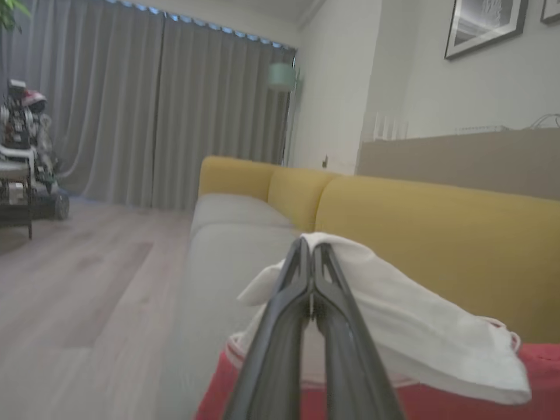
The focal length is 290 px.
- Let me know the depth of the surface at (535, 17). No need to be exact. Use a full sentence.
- The picture puts the surface at (535, 17) at a depth of 0.9 m.
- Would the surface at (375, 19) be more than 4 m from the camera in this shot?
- No.
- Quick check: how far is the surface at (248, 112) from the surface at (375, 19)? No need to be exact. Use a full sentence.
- The surface at (375, 19) lies at a distance from the surface at (248, 112) of about 1.9 m.
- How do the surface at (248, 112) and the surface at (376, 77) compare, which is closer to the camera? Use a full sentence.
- In this photo, of the surface at (248, 112) and the surface at (376, 77), the one closer to the camera is the surface at (376, 77).
